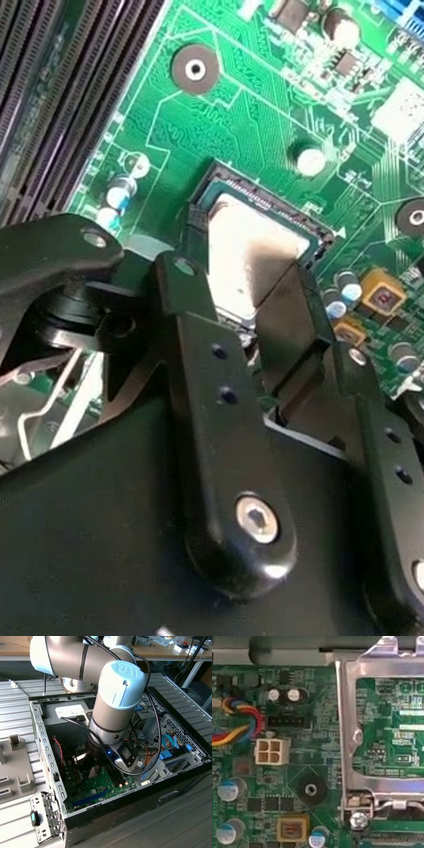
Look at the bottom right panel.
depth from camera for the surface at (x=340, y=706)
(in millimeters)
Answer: The camera is 146 millimeters from the surface at (x=340, y=706).
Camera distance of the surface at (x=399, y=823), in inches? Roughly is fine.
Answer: Around 6 inches.
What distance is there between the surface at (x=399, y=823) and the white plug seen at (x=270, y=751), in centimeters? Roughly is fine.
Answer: Looks like 6 centimeters.
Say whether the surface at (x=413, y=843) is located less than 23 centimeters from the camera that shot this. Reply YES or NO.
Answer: YES
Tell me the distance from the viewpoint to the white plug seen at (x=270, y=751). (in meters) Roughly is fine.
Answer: It's about 0.16 meters away.
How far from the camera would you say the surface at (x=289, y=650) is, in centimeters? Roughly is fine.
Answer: Roughly 18 centimeters from the viewpoint.
